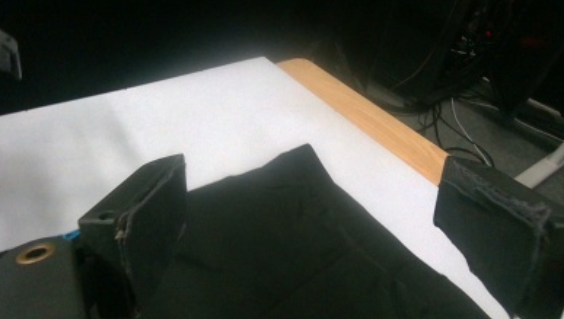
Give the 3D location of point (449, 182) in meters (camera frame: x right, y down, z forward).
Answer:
(0.046, 0.006, 0.087)

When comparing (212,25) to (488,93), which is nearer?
(212,25)

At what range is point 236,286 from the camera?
0.855 feet

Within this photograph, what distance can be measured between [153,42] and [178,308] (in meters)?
0.416

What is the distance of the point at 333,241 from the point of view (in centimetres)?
29.7

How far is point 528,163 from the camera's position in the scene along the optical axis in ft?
4.605

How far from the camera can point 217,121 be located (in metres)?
0.433

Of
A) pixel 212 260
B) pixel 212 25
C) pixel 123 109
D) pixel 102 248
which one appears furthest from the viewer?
pixel 212 25

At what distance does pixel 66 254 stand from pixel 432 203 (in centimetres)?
36.4

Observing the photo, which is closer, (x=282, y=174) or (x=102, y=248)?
(x=102, y=248)

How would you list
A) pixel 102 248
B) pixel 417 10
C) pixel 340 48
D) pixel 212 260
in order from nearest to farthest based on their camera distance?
pixel 102 248 < pixel 212 260 < pixel 417 10 < pixel 340 48

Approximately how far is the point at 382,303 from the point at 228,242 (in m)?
0.141

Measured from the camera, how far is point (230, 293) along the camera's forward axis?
25.6 cm

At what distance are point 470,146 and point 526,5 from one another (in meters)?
0.663

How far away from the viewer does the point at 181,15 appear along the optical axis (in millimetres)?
499

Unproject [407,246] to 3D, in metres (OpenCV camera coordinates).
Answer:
(0.123, 0.086, 0.311)

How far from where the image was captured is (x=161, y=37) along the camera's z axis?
50.1 centimetres

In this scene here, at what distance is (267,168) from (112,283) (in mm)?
301

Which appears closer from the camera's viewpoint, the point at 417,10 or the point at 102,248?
the point at 102,248

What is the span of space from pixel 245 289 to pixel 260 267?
22mm

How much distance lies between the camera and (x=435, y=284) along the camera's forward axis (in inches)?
10.68

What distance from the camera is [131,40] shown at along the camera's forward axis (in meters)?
0.481

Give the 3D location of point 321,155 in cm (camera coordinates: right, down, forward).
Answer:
(4.9, -0.6, 40.1)
